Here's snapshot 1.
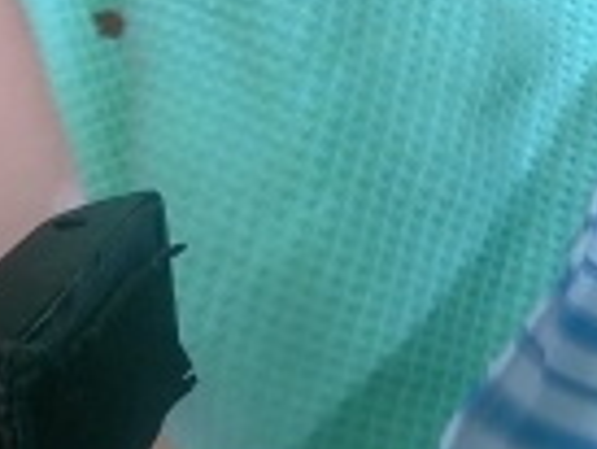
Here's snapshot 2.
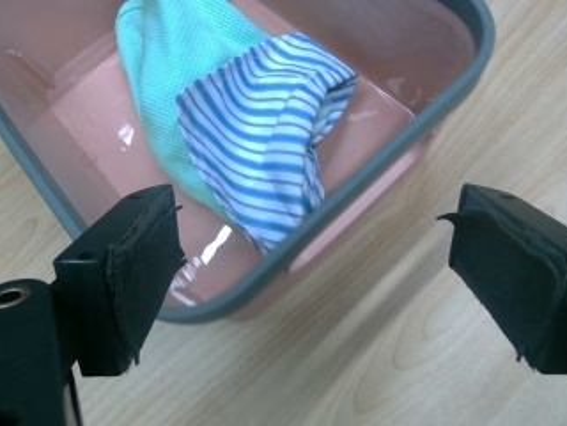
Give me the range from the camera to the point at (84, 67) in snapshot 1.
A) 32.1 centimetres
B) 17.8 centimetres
B
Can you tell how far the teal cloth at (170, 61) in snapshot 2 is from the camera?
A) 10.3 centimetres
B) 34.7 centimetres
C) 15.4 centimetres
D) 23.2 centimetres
D
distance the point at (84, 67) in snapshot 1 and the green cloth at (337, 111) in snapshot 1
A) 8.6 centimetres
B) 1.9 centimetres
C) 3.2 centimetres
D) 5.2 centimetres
D
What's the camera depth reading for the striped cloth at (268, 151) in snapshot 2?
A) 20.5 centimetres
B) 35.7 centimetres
A
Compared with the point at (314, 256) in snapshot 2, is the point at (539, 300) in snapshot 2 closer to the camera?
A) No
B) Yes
B
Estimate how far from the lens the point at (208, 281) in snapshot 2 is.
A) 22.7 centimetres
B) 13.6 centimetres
A
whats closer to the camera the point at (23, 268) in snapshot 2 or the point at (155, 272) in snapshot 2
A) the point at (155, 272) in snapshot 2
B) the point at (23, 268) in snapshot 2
A
